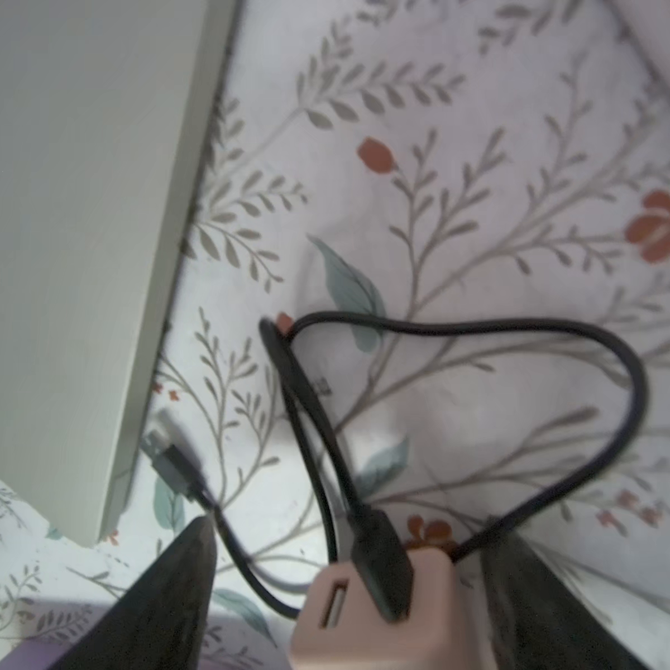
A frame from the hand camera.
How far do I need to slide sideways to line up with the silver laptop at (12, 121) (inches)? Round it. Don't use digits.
Left four inches.
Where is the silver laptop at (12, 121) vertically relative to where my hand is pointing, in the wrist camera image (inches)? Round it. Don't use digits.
Up four inches.
